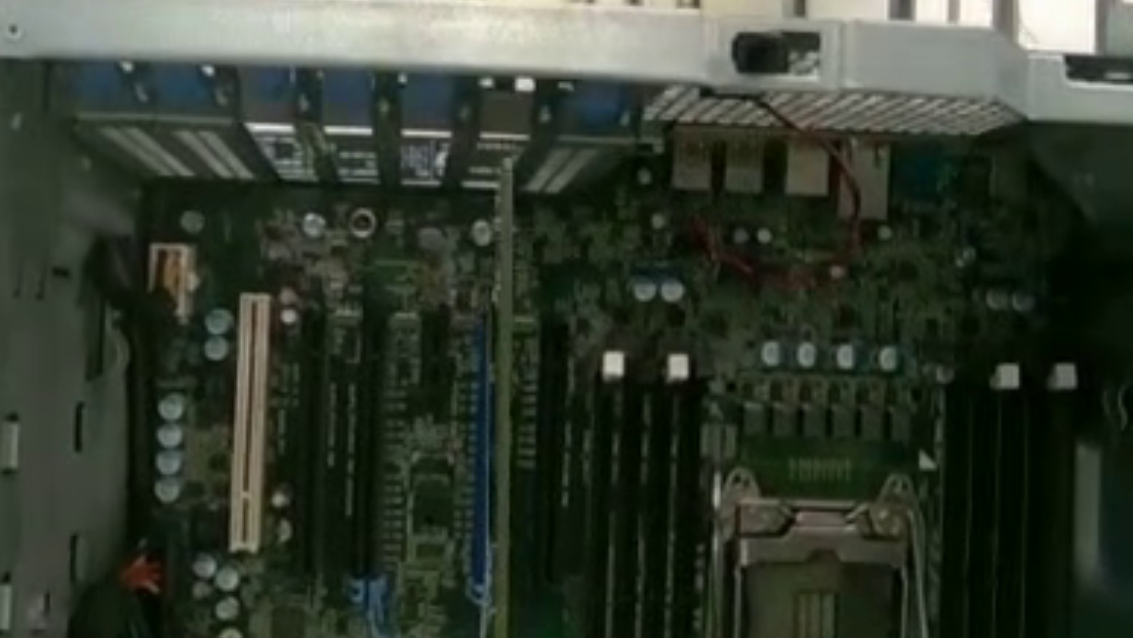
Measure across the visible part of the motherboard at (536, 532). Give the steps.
Physical size ≈ 31.6 cm
Edges: (143, 529), (1059, 537)
Size in the image = √((1059 − 143)² + (537 − 529)²) = 916 px
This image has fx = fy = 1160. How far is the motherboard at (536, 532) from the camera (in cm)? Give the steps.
Distance = focal length × physical size ÷ size in the image = 1160 × 31.6 ÷ 916 = 40.0 cm
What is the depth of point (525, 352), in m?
0.40
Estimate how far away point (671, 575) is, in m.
0.40
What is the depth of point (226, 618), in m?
0.40
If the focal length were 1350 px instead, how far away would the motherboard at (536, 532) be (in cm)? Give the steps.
Distance = focal length × physical size ÷ size in the image = 1350 × 31.6 ÷ 916 = 46.6 cm
